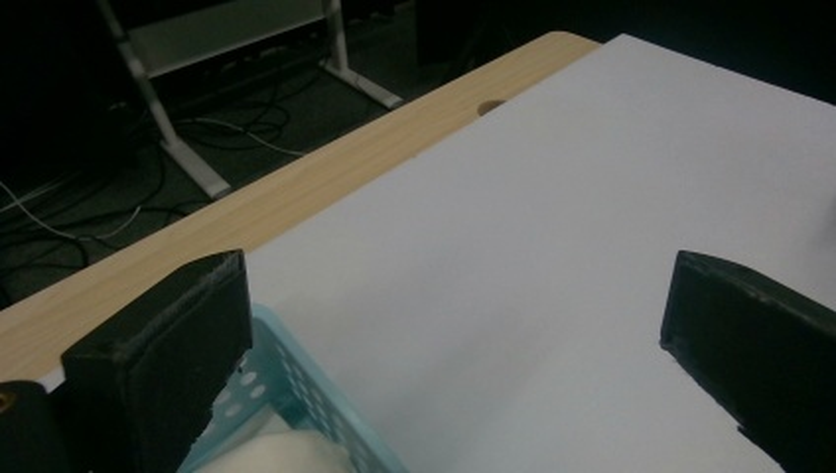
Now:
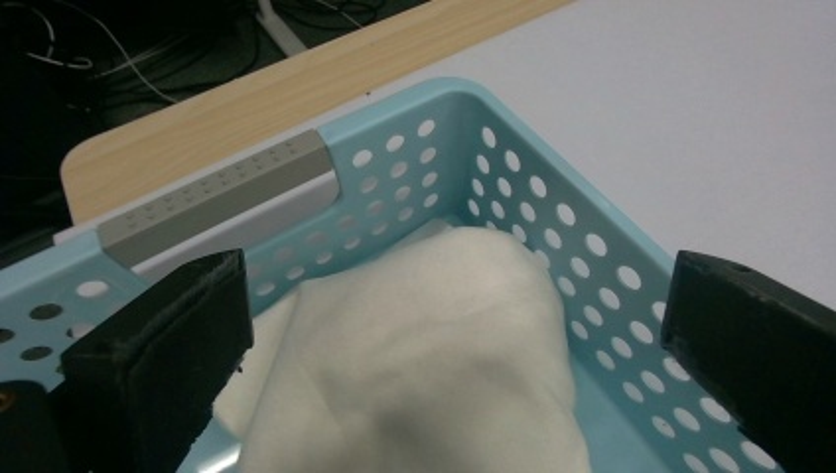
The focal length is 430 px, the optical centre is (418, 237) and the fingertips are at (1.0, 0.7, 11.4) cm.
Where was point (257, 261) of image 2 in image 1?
out of view
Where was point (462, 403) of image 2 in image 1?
out of view
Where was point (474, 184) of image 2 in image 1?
[288, 377]
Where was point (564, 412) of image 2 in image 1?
out of view
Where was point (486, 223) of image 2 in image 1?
[306, 408]
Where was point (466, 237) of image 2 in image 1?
[268, 445]
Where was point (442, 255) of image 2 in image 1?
[246, 466]
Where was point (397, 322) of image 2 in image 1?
out of view
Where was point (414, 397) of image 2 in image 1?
out of view
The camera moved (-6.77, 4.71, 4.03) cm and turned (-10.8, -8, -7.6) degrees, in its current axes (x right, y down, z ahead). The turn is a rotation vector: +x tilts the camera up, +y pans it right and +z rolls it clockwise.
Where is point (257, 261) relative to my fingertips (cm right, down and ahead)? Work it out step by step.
Same point in image 1: out of view, so can't triangulate
Depth ≈ 17.7 cm
Right of the camera = (x − centre x) × depth ÷ focal length = (257 − 418) × 17.7 ÷ 430 = -6.6 cm
Down from the camera = (y − centre y) × depth ÷ focal length = (261 − 237) × 17.7 ÷ 430 = 1.0 cm
From the fingertips = (right, down, depth) − fingertips = (-6.6, 1.0, 17.7) − (1.0, 0.7, 11.4) = (-7.6, 0.3, 6.3) cm
Would closing now pinch that exact spot? no
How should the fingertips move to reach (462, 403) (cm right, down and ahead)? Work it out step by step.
Same point in image 1: out of view, so can't triangulate
Depth ≈ 14.3 cm
Right of the camera = (x − centre x) × depth ÷ focal length = (462 − 418) × 14.3 ÷ 430 = 1.5 cm
Down from the camera = (y − centre y) × depth ÷ focal length = (403 − 237) × 14.3 ÷ 430 = 5.5 cm
From the fingertips = (right, down, depth) − fingertips = (1.5, 5.5, 14.3) − (1.0, 0.7, 11.4) = (0.5, 4.8, 2.9) cm
Would closing now pinch that exact spot? no
